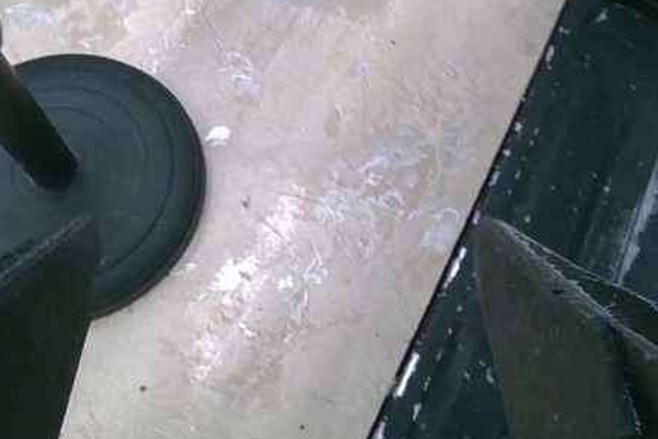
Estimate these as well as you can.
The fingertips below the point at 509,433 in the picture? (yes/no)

no

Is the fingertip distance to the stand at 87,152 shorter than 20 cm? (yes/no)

yes

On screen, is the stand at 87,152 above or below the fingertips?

above

